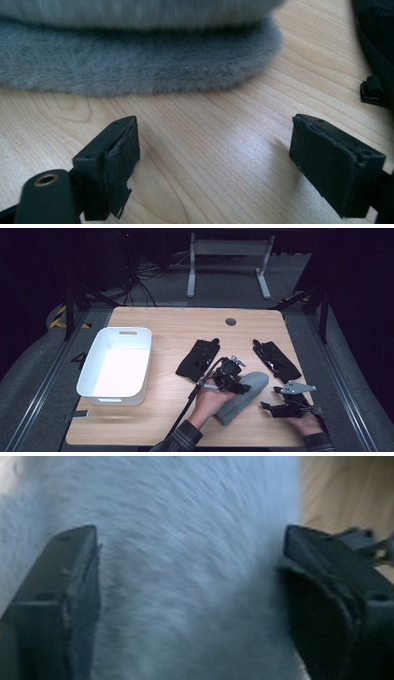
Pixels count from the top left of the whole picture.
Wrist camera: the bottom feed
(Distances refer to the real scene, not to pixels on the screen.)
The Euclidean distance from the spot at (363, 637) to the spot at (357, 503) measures 18 cm.
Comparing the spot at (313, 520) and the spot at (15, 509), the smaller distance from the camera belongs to the spot at (15, 509).
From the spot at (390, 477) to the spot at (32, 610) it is 24 cm.
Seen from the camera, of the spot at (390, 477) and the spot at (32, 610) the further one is the spot at (390, 477).
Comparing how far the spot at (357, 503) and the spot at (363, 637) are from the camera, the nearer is the spot at (363, 637).
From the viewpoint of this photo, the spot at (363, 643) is 8 cm away.
